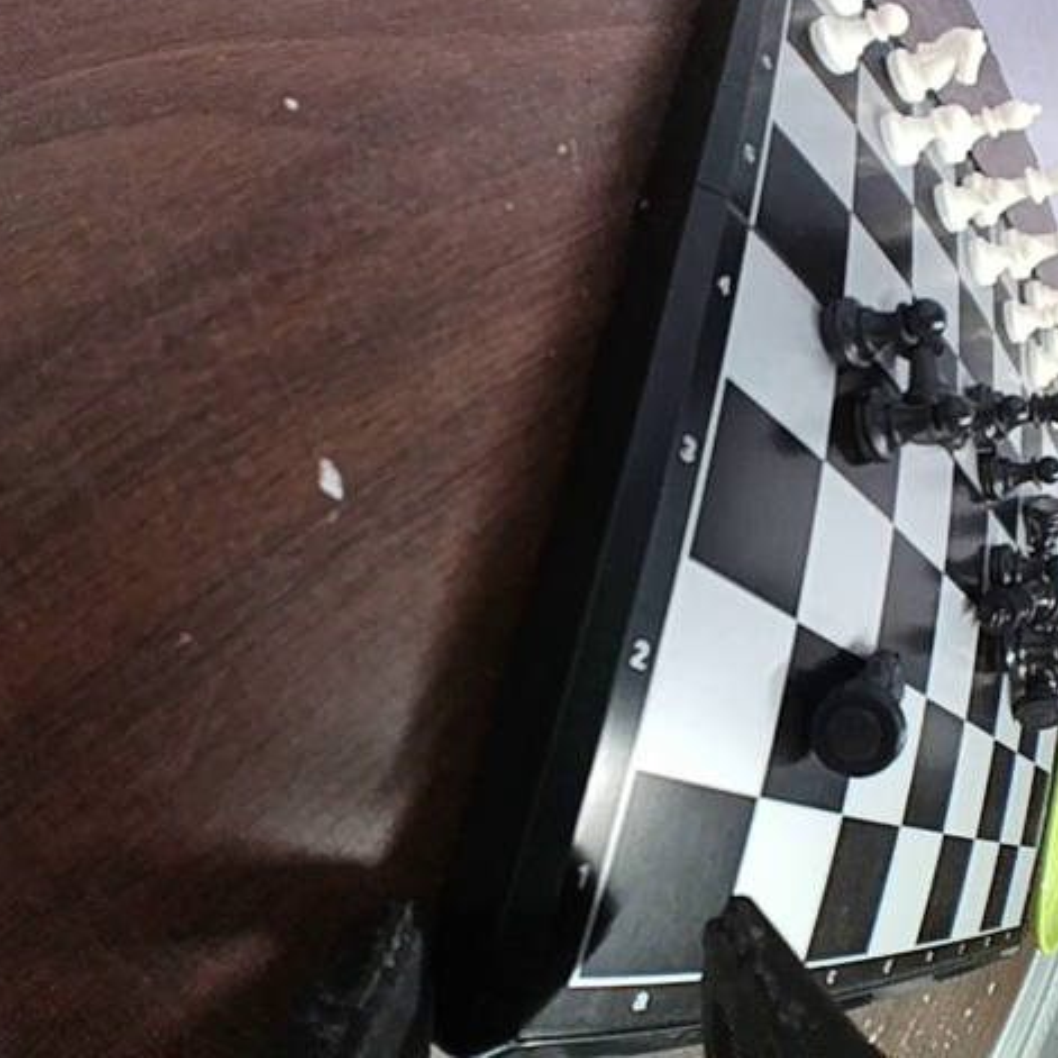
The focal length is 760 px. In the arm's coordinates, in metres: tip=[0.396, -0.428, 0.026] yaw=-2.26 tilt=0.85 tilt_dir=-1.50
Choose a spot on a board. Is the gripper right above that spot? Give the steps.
Board: at (731, 564)
Going straight down, the gripper lands at: (567, 933)
Error right in the image ≈ 0.031 m
Error up in the image ≈ 0.052 m
Image right, in the arm's axes = (cos(yaw), sin(yaw)) = (cos(-2.26), sin(-2.26)) = (-0.636, -0.772)
Image up, in the arm's axes = (-sin(yaw), cos(yaw)) = (0.772, -0.636)
Move = error right × image right + error up × image up = 0.031 × (-0.636, -0.772) + 0.052 × (0.772, -0.636) = (0.020, -0.057) m
New position = tip + move = (0.396, -0.428) + (0.020, -0.057) = (0.416, -0.485) m
Length of the move = √(0.020² + (-0.057)²) = 0.060 m
Lined up (within 0.02 m)? 0.060 ≥ 0.02, so no
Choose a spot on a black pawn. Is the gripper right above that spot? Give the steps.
Black pawn: at (861, 333)
Going straight down, the gripper lands at: (567, 933)
Error right in the image ≈ 0.067 m
Error up in the image ≈ 0.099 m
Image right, in the arm's axes = (cos(yaw), sin(yaw)) = (cos(-2.26), sin(-2.26)) = (-0.636, -0.772)
Image up, in the arm's axes = (-sin(yaw), cos(yaw)) = (0.772, -0.636)
Move = error right × image right + error up × image up = 0.067 × (-0.636, -0.772) + 0.099 × (0.772, -0.636) = (0.034, -0.115) m
New position = tip + move = (0.396, -0.428) + (0.034, -0.115) = (0.430, -0.543) m
Length of the move = √(0.034² + (-0.115)²) = 0.120 m
Lined up (within 0.02 m)? 0.120 ≥ 0.02, so no
